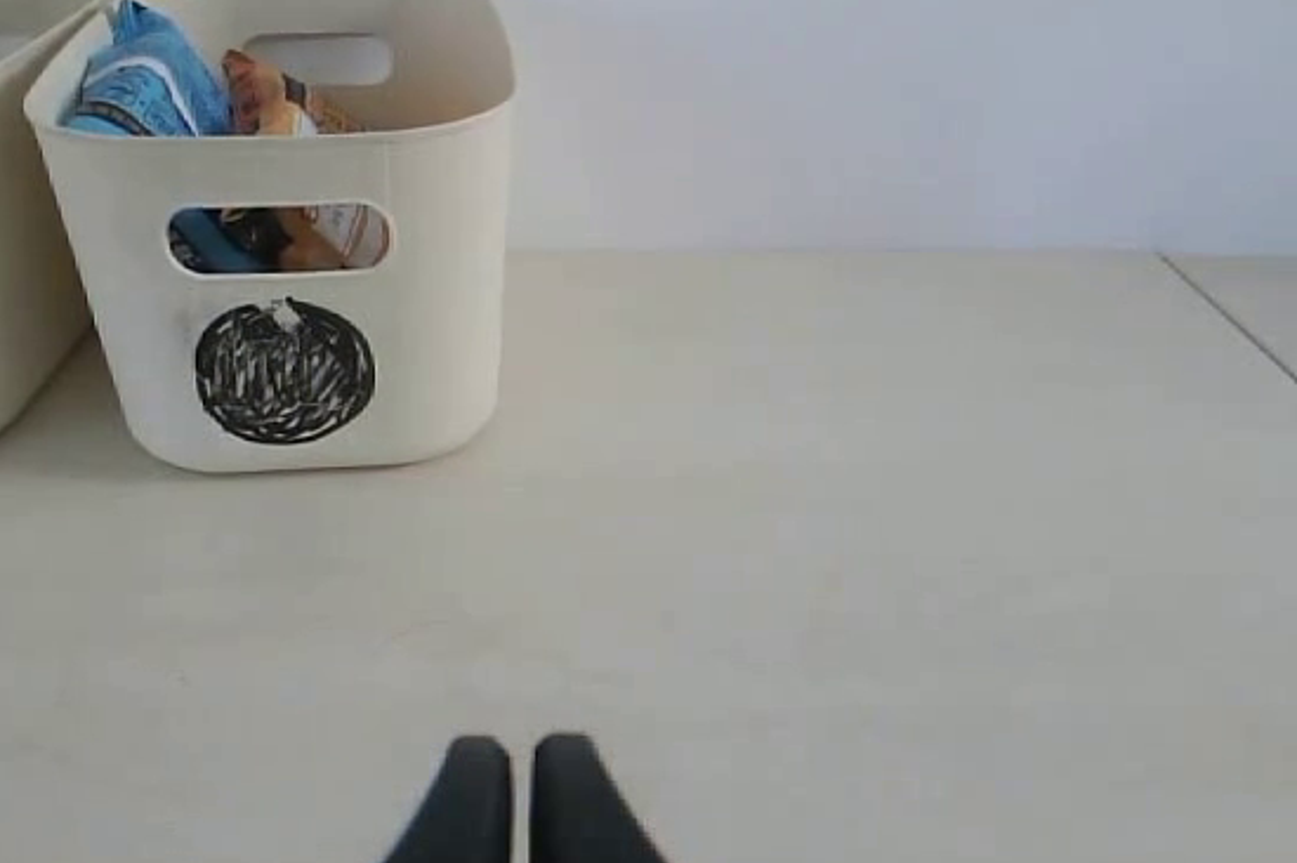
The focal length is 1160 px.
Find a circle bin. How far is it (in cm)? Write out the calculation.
Position in the image: (383, 354)
Endpoints: (69, 229), (505, 229)
Size in the image = 505 - 69 = 436 px
Real size ≈ 15.8 cm
Distance from the camera = focal length · real size / size in the image = 1160 · 15.8 / 436 = 42.0 cm
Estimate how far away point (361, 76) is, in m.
0.609
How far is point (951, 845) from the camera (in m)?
0.330
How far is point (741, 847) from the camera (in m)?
0.328
